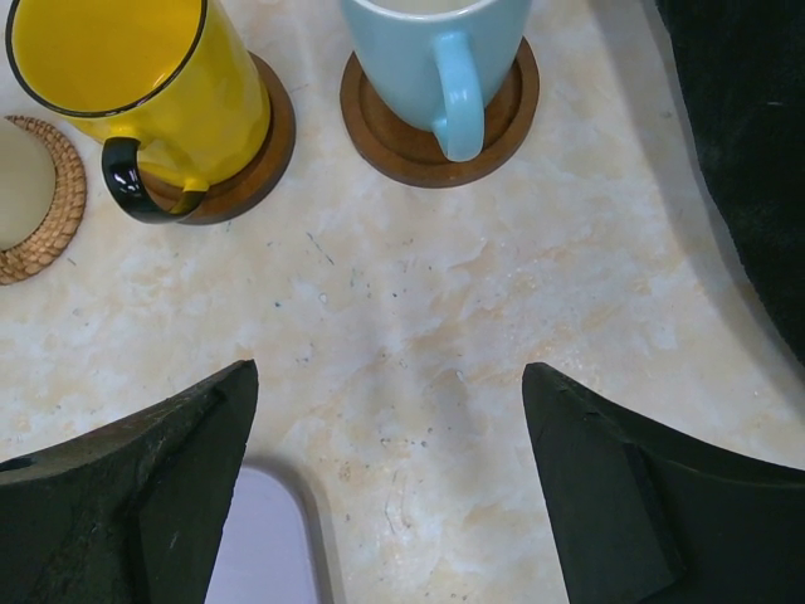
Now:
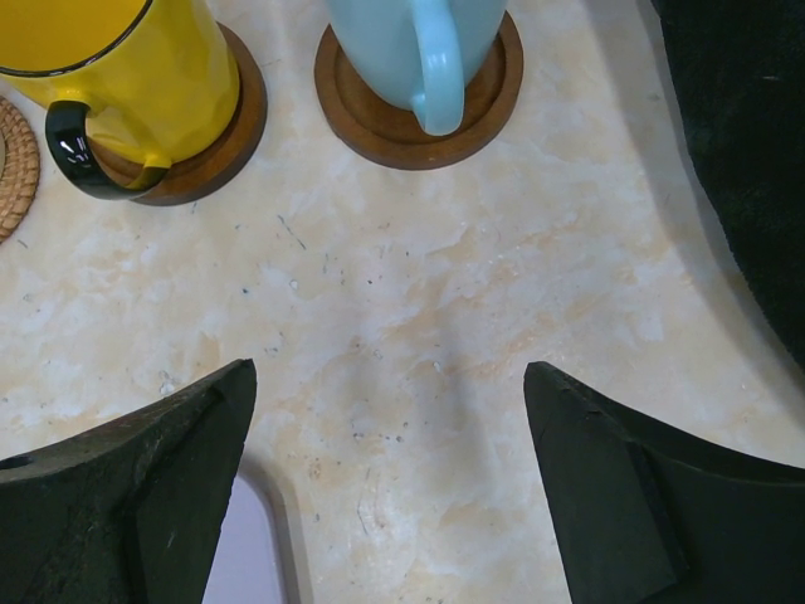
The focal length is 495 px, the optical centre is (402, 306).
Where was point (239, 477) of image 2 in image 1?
[276, 480]
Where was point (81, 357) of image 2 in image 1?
[126, 368]
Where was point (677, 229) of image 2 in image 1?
[690, 242]
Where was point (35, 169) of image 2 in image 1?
[82, 192]
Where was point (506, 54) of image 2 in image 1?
[522, 77]
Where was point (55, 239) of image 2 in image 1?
[101, 257]
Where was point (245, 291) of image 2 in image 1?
[278, 304]
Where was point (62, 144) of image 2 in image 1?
[115, 176]
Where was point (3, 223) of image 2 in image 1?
[54, 243]
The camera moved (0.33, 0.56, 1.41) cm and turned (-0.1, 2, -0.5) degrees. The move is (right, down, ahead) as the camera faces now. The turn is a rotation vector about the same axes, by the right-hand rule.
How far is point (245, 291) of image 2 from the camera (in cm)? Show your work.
Same point in image 1: (278, 304)
Lens distortion: small
Without the rotation = (278, 304) rotated by (0.1, -2, 0.5) degrees = (259, 302)
Parallax in x = 259 - 245 = 14 px
Pixels from centre = 259 - 402 = -143 px
Depth = (focal length × move right - pixels from centre × move ahead) / parallax = (495 × 0.33 - (-143) × 1.41) / 14 = (163.35 - (-201.63)) / 14 = 364.98 / 14 = 26.1 cm
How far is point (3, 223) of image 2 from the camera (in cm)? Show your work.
Same point in image 1: (54, 243)
Lens distortion: small
Without the rotation = (54, 243) rotated by (0.1, -2, 0.5) degrees = (28, 237)
Parallax in x = 28 - 3 = 25 px
Pixels from centre = 28 - 402 = -374 px
Depth = (focal length × move right - pixels from centre × move ahead) / parallax = (495 × 0.33 - (-374) × 1.41) / 25 = (163.35 - (-527.34)) / 25 = 690.69 / 25 = 27.6 cm
